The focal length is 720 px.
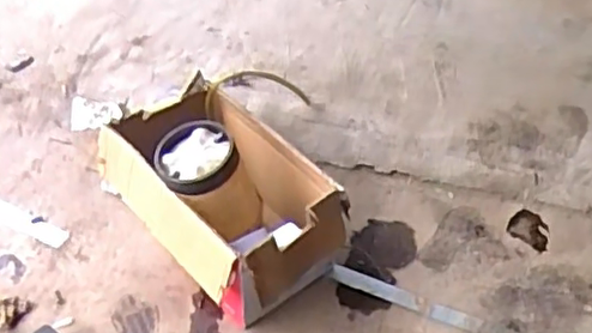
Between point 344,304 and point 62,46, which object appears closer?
point 344,304

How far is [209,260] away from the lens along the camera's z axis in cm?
146.2

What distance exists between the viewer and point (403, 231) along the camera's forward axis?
1.771 meters

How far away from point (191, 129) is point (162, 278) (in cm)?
36.2

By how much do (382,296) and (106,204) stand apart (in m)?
0.704

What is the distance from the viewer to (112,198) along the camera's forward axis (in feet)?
5.878

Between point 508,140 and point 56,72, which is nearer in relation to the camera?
point 508,140

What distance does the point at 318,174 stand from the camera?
1.558 metres

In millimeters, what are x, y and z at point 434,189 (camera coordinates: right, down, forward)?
(356, 60, 1847)

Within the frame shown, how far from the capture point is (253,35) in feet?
6.575

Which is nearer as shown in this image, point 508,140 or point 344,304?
point 344,304

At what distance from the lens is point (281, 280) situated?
147.1 cm

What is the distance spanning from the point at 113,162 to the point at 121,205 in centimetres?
18.0

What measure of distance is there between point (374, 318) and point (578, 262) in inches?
20.60

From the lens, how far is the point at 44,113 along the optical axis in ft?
6.398

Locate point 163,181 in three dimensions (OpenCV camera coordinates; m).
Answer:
(-0.271, 0.031, 1.508)

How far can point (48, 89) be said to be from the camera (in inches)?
79.64

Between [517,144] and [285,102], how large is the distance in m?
0.609

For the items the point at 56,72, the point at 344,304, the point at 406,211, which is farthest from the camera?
the point at 56,72

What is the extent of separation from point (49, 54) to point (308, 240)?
1020 mm

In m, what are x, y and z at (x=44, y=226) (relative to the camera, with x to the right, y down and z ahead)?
(-0.592, 0.143, 1.752)

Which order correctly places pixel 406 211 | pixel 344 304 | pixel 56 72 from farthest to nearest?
1. pixel 56 72
2. pixel 406 211
3. pixel 344 304

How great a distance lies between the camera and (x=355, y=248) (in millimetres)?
1734
